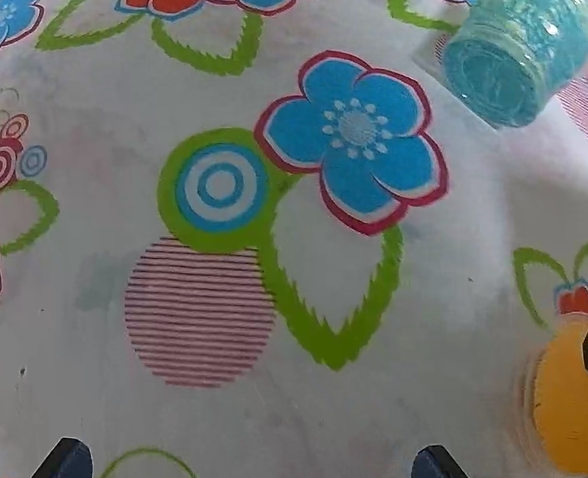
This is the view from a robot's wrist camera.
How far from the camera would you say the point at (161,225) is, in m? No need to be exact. 0.16 m.
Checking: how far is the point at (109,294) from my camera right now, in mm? 149 mm.
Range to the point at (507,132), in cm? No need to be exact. 20 cm.
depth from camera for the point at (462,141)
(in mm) 189 mm.
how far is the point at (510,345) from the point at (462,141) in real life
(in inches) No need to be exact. 4 in.
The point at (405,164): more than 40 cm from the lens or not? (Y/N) N.
